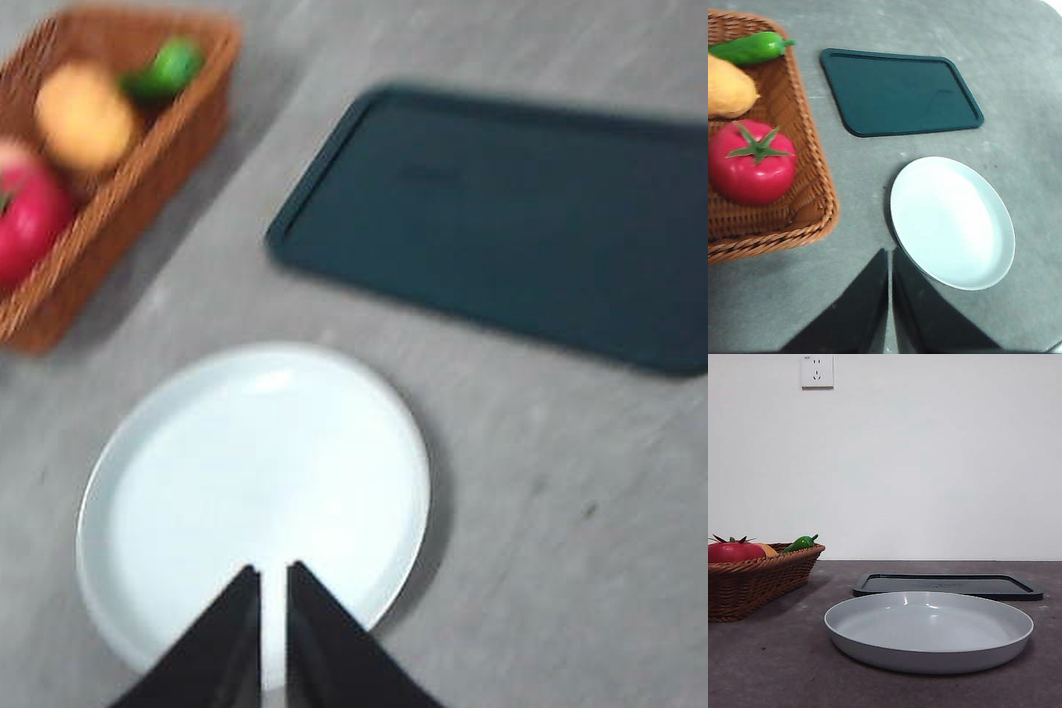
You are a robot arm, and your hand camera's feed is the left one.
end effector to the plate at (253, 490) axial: 269mm.
